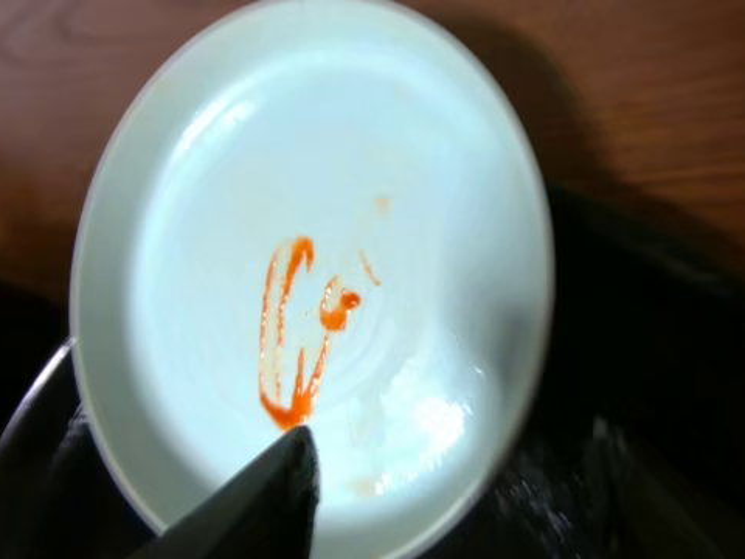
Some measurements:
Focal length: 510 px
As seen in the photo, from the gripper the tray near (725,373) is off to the right.
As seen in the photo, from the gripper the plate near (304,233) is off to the left.
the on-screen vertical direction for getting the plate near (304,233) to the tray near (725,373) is down
